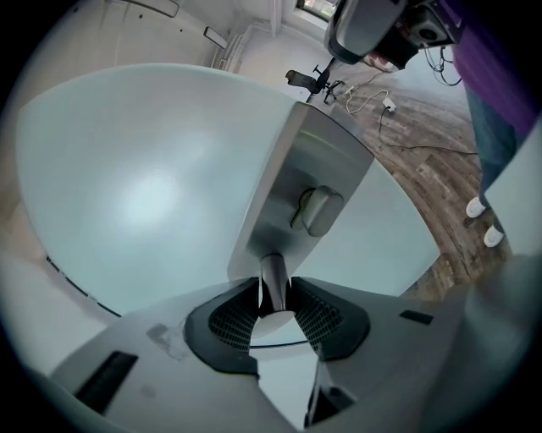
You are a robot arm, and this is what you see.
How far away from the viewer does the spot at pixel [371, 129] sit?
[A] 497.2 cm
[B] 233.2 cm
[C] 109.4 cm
C
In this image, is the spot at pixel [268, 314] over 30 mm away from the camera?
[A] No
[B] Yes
B
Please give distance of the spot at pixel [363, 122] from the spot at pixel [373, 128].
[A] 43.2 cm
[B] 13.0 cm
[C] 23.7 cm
C
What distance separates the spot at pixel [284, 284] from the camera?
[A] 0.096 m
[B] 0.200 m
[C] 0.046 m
A
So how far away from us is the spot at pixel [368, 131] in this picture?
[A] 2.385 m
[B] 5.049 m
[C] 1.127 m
C
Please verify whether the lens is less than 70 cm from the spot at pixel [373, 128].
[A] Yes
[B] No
B
